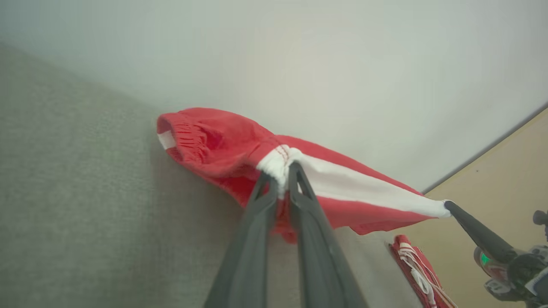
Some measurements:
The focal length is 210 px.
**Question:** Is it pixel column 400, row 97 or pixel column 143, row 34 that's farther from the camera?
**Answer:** I'd go with pixel column 400, row 97.

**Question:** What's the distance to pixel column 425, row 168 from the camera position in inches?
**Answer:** Depth: 38.1in.

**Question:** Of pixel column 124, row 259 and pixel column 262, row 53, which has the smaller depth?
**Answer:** I'd say pixel column 124, row 259.

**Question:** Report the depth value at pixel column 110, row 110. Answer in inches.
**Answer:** It's 7.9in away.

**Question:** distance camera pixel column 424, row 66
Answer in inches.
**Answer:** Roughly 21.9in.

